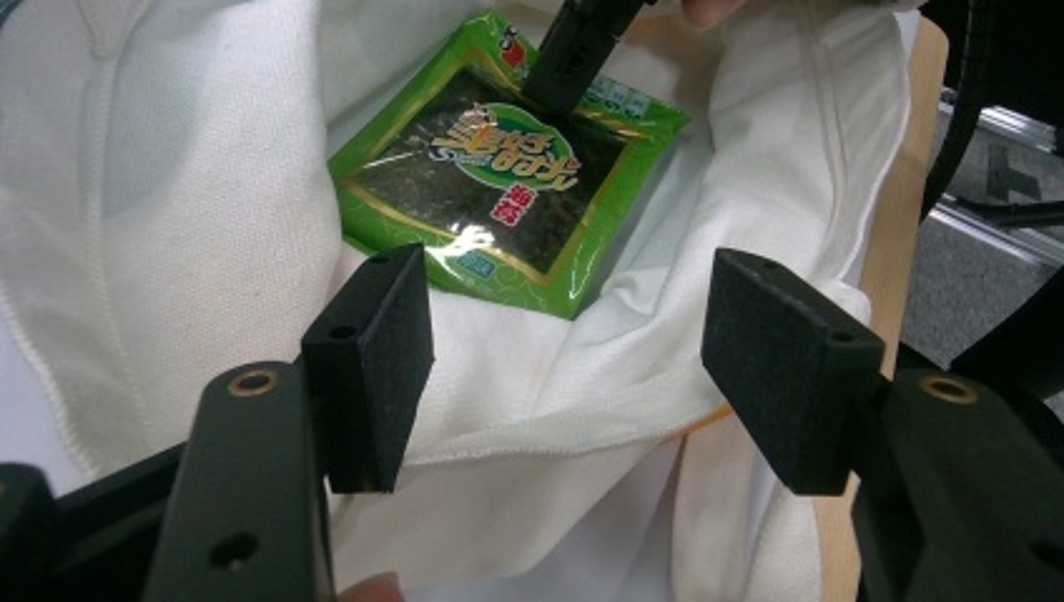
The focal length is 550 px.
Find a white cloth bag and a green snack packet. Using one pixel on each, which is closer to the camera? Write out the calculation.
White cloth bag: pixel (181, 104), depth ≈ 12.4 cm
Green snack packet: pixel (483, 179), depth ≈ 20.9 cm
Comparison: 12.4 < 20.9
Answer: white cloth bag
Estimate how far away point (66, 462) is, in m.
0.161
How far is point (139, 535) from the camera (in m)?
0.062
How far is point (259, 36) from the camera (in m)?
0.139
